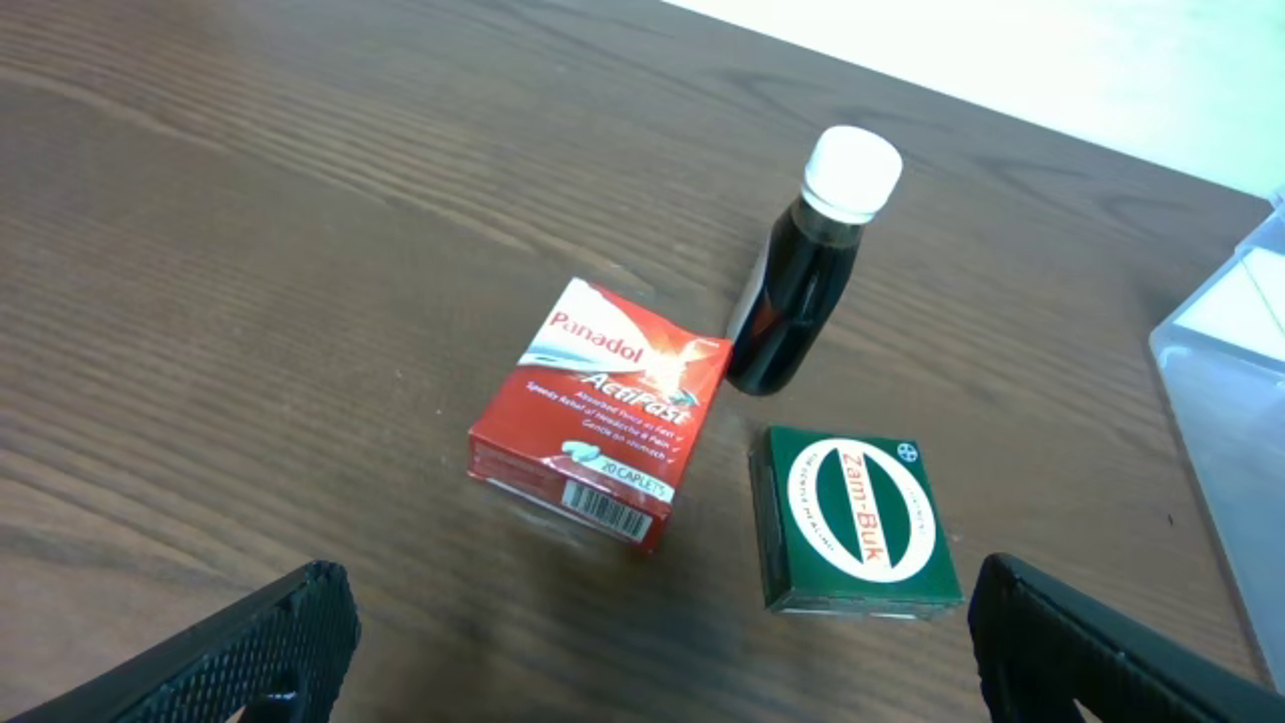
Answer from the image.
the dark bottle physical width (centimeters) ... 3
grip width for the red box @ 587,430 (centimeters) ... 7
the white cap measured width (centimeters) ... 3
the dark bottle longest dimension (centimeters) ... 11
